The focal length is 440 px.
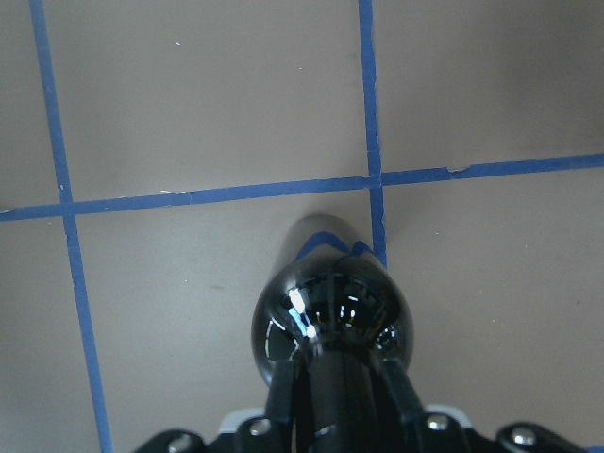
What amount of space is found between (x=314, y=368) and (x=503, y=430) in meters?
0.059

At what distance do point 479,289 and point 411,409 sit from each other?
246 mm

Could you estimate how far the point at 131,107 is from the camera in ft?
1.085

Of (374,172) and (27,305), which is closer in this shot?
(374,172)

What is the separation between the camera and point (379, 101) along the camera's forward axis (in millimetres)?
324

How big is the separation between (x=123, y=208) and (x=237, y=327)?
0.430 ft

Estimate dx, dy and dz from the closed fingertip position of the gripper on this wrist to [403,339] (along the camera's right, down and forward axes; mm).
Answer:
(30, -10, 28)

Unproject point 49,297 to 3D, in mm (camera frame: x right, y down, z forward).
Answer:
(-210, 60, 354)

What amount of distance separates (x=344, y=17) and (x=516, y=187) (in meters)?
0.180

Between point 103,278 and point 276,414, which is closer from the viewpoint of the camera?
point 276,414

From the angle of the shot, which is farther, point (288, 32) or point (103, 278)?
point (103, 278)

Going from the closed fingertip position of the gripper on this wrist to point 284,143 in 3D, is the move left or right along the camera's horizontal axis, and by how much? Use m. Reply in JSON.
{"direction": "left", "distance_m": 0.028}

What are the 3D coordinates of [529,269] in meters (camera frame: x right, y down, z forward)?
(0.173, 0.036, 0.338)

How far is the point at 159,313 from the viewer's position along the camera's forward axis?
0.353m

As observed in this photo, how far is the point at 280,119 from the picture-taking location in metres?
0.328

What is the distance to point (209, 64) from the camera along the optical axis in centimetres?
32.4

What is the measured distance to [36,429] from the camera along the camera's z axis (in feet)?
1.218

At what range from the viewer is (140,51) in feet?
1.066

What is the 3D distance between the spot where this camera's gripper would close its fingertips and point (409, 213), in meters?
0.200

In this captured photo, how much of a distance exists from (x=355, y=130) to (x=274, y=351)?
0.199 metres

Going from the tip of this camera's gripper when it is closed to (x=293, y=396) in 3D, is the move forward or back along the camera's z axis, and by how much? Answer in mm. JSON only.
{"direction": "back", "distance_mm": 33}

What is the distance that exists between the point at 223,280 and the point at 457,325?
18.9 cm

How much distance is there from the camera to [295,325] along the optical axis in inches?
6.79

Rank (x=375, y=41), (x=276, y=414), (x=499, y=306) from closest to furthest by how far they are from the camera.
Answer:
1. (x=276, y=414)
2. (x=375, y=41)
3. (x=499, y=306)

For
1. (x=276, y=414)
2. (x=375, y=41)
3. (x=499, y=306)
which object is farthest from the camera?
(x=499, y=306)

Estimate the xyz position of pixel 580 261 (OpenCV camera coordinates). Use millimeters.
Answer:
(211, 30, 336)

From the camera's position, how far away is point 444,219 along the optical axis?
1.100 feet
